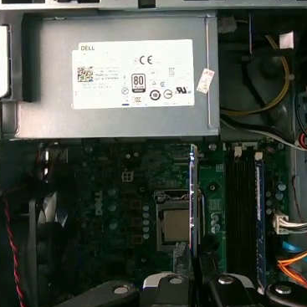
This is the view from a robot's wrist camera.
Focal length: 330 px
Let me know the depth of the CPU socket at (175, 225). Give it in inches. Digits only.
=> 13.7
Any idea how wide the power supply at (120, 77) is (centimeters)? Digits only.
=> 8.0
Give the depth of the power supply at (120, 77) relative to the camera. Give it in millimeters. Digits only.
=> 213
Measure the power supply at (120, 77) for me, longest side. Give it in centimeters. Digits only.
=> 11.9
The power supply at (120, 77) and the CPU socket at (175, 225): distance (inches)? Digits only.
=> 7.6
